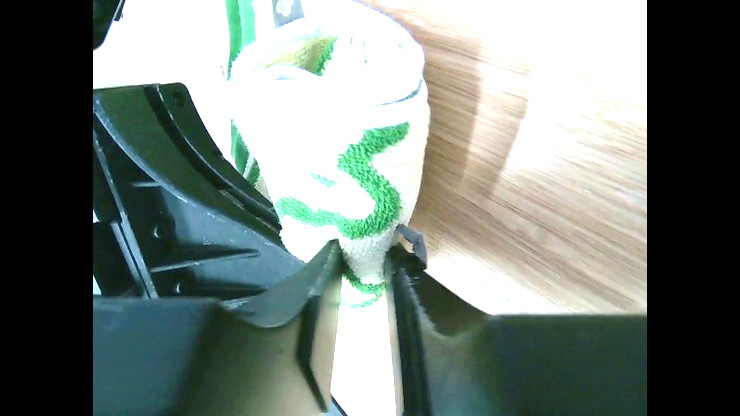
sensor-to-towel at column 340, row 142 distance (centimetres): 10.1
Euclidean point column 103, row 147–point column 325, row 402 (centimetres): 12.9
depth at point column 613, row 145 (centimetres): 8.7
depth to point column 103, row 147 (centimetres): 14.2
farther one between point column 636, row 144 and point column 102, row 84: point column 102, row 84
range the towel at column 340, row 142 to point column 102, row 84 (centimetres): 13.5
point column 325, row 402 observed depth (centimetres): 10.0
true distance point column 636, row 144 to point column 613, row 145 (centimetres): 0.5
